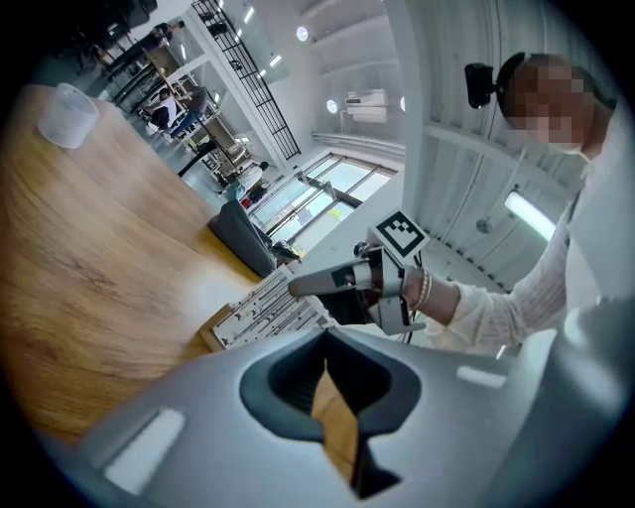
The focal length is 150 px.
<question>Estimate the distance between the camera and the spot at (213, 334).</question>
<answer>The distance between the lens and the spot at (213, 334) is 6.6 inches.</answer>
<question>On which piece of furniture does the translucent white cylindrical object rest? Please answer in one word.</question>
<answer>Table</answer>
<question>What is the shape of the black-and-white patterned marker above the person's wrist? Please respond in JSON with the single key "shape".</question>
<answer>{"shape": "square"}</answer>
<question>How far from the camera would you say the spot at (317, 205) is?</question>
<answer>The camera sees the spot at (317, 205) at a depth of 167.5 inches.</answer>
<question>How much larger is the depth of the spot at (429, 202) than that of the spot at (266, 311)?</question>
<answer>Relative to the spot at (266, 311), the spot at (429, 202) is further back by 71.8 inches.</answer>
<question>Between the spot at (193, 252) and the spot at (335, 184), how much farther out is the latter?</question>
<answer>The extra depth of the spot at (335, 184) over the spot at (193, 252) is 166.4 inches.</answer>
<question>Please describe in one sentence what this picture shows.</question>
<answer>A fisheye view over a grey gripper shows a wood-grain surface with a translucent cylindrical object on it, and a person with a blurred face whose hand is at a gripper-like device bearing a black-and-white marker, in a bright room with other people in the background.</answer>
